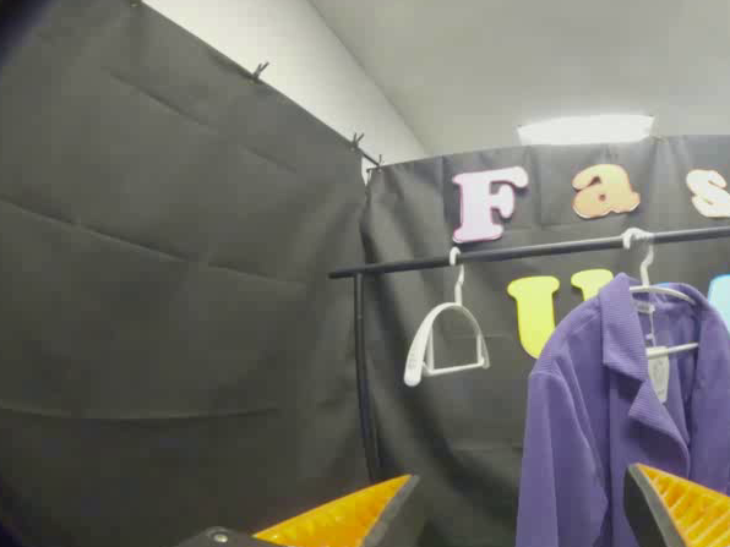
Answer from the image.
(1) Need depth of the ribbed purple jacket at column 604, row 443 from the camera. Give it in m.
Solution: 0.335 metres
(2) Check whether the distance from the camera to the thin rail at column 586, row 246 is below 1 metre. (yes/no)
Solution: yes
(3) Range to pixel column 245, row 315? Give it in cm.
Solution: 95.1 centimetres
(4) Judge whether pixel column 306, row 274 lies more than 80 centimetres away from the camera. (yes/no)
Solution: yes
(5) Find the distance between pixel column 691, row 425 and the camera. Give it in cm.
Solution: 38.0 centimetres
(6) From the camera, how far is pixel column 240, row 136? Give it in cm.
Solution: 101.8 centimetres
